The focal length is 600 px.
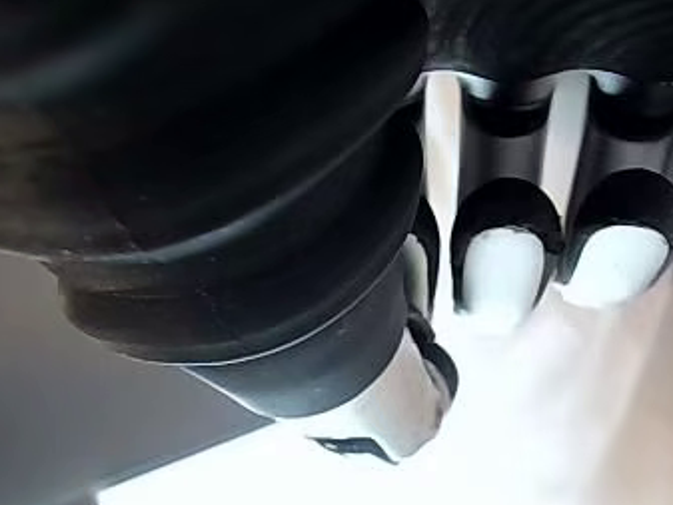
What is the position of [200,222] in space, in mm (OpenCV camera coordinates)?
(-11, -2, 54)

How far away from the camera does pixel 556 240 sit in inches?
4.12

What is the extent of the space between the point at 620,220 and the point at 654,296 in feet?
0.134

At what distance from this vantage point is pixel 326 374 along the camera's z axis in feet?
0.245

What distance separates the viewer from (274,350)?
67mm

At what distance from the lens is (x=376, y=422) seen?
0.293 ft

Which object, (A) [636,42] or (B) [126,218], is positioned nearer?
(B) [126,218]

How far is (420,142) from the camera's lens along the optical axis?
78 mm

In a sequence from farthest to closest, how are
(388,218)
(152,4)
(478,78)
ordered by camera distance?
(478,78) > (388,218) > (152,4)

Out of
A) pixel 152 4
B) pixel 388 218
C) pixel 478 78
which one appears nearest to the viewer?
pixel 152 4

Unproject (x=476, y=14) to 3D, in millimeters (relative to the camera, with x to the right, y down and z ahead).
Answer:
(18, -30, 81)

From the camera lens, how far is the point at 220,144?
52 millimetres

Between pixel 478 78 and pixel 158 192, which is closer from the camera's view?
pixel 158 192

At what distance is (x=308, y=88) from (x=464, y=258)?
57 millimetres

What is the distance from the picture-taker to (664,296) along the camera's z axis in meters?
0.125

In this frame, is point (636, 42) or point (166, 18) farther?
point (636, 42)

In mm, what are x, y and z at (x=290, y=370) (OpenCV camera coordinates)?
(-6, 14, 72)

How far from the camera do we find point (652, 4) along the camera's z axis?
80mm

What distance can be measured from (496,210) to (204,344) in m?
0.058

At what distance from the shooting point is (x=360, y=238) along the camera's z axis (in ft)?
0.216

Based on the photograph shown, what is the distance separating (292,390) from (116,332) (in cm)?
2.2
